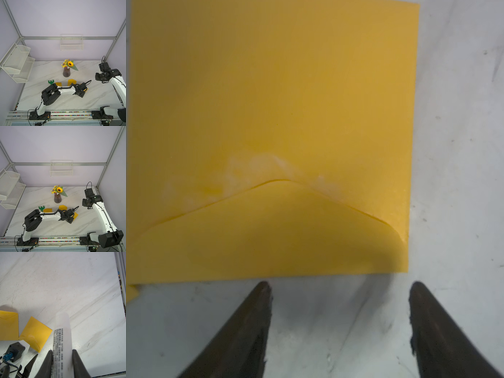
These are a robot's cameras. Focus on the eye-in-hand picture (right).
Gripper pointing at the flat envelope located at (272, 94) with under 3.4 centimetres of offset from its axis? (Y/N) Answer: N
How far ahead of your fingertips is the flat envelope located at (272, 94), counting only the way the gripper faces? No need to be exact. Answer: Approx. 0.03 metres
